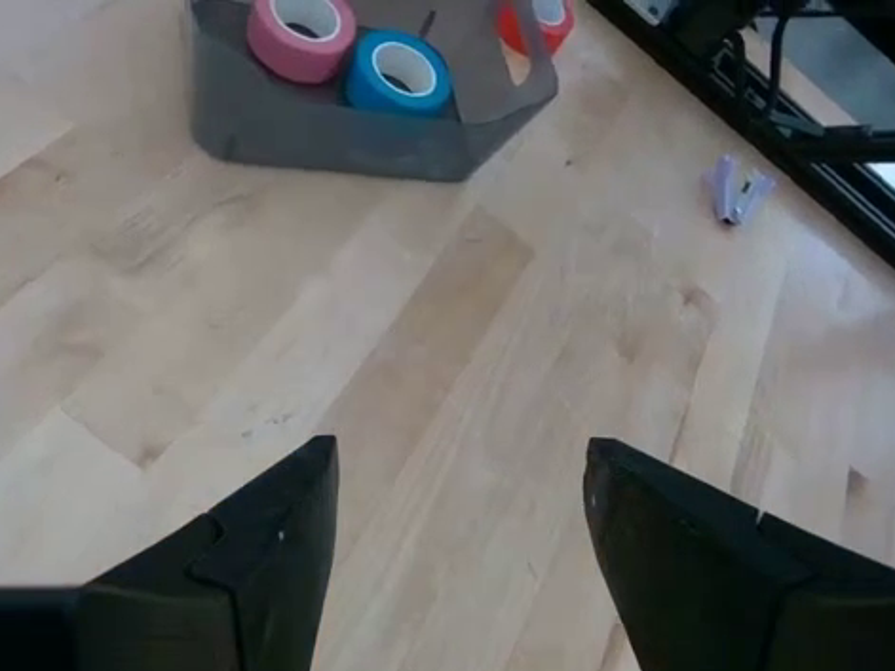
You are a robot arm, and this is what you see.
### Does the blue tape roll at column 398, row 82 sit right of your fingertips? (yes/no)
No

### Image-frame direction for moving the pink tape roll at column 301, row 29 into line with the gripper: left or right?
Right

